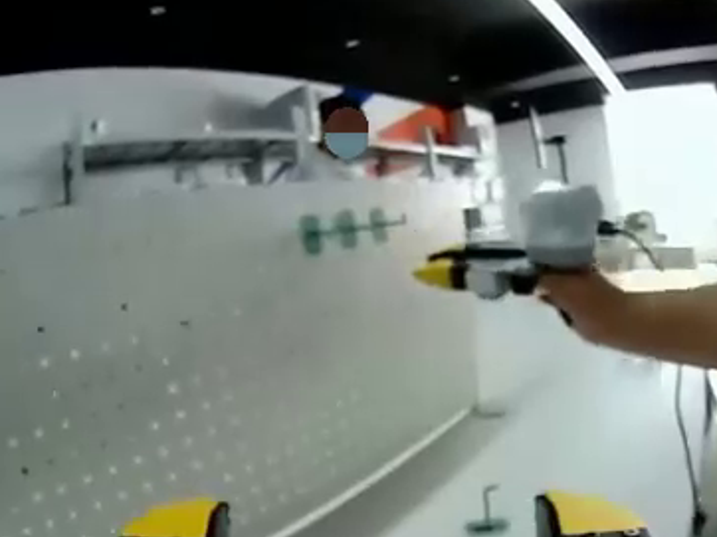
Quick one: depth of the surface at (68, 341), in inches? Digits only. 10.6
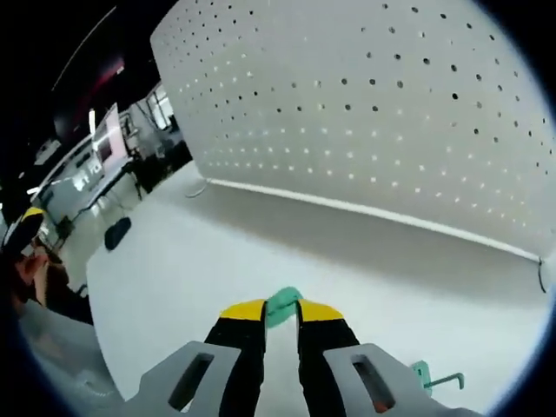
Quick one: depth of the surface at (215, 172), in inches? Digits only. 13.3
